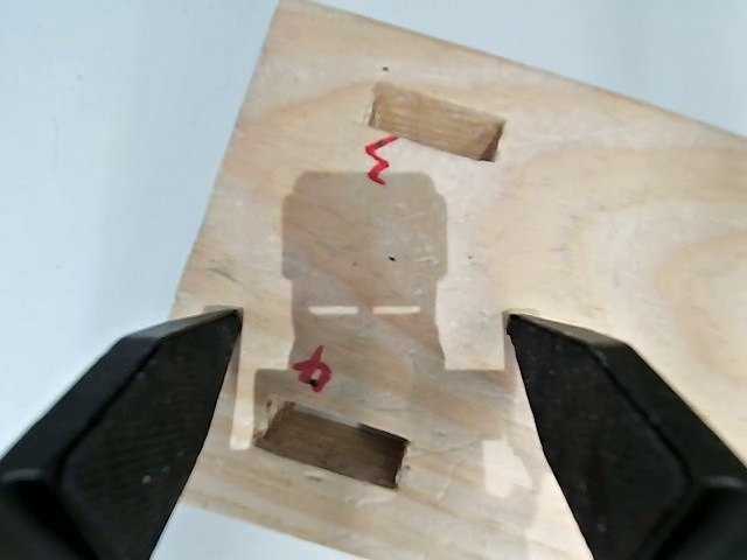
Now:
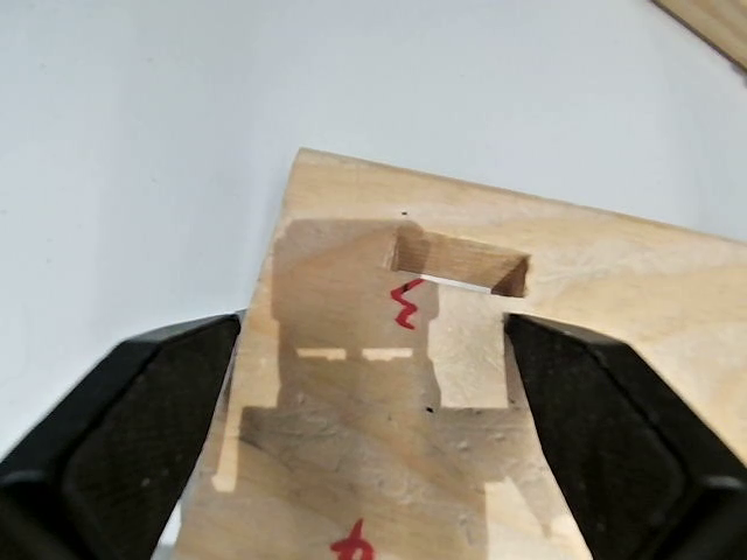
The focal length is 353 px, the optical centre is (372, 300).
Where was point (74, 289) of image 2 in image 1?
[100, 99]
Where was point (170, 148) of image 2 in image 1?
out of view
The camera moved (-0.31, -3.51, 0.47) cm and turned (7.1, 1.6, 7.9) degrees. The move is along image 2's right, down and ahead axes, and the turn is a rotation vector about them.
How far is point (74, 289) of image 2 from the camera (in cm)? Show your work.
Match in image 1: (100, 99)
Lens distortion: small
With the camera's turn undone = (100, 99) rotated by (-7.1, -1.6, -7.9) degrees = (78, 187)
Shift in y = 187 - 289 = -102 px
Pixels from centre = 187 - 300 = -113 px
Depth = (focal length · move down - pixels from centre · move ahead) / shift = (353 · (-3.51) - (-113) · 0.47) / (-102) = (-1239.03 - (-53.11)) / (-102) = -1185.92 / (-102) = 11.6 cm
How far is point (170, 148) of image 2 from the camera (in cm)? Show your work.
Match in image 1: out of view, so can't triangulate
Estimated depth ≈ 12.8 cm
